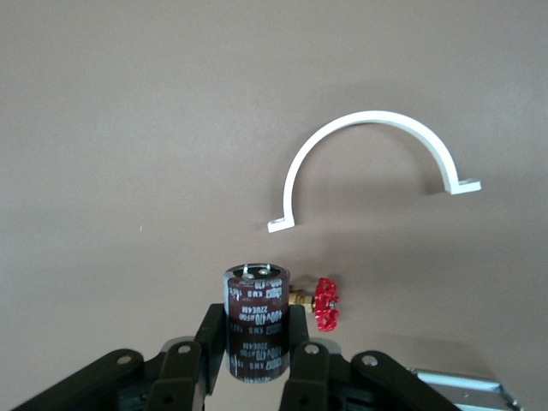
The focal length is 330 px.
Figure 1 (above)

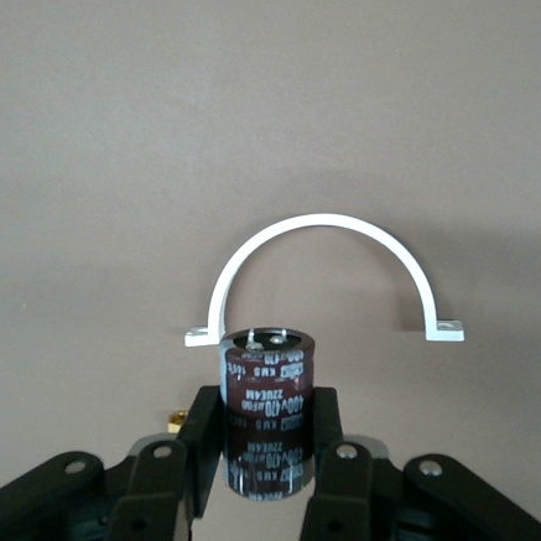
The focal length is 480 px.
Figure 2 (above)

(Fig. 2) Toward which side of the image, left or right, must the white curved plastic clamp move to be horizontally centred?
left
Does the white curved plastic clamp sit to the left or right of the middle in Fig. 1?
right
